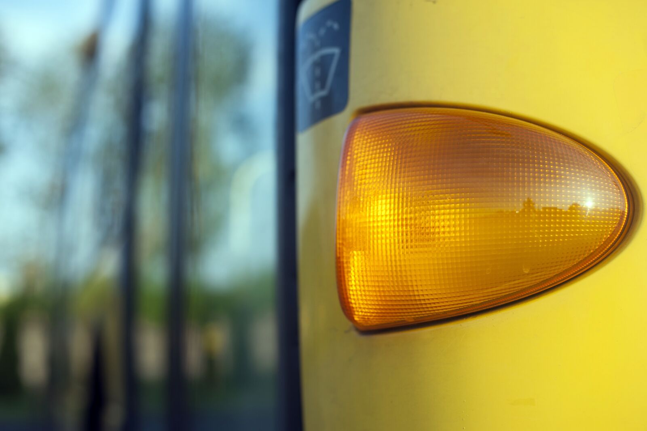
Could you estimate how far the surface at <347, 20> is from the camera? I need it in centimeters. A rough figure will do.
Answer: 48 centimeters.
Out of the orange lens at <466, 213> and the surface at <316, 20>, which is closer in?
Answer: Should be the orange lens at <466, 213>.
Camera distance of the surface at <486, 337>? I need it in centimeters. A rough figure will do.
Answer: 41 centimeters from the camera.
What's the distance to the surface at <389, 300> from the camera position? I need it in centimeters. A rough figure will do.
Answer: The depth is 43 centimeters.
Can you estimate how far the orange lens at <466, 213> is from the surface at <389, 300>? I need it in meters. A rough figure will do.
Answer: About 0.05 meters.
